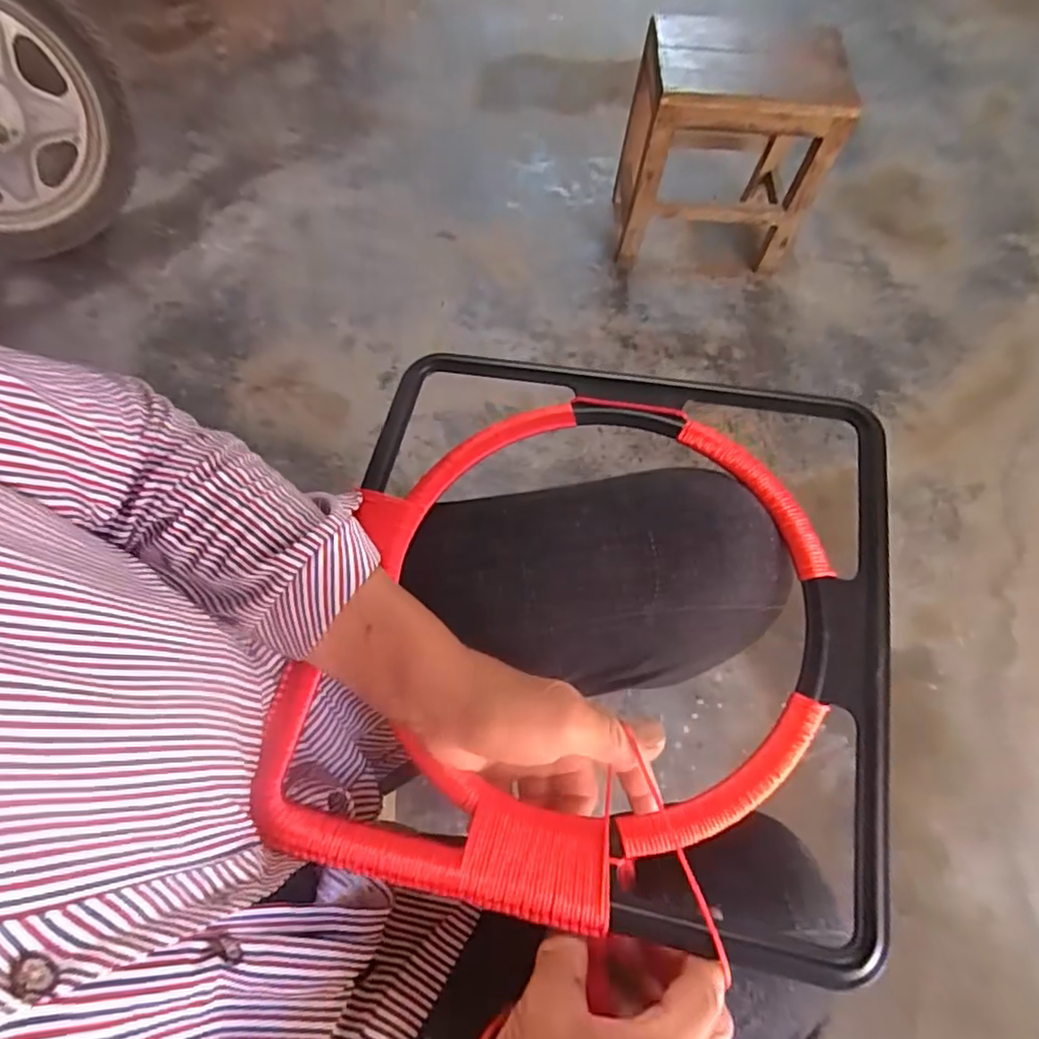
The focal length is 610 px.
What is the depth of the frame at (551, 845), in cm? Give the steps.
Opposite edges: (278, 683), (891, 679)
Physical size ~ 36.0 cm
Size in pixels = sqrt((891 - 278)**2 + (683 - 679)**2) = 613 px
Distance = focal length * physical size / size in pixels = 610 * 36.0 / 613 = 35.8 cm
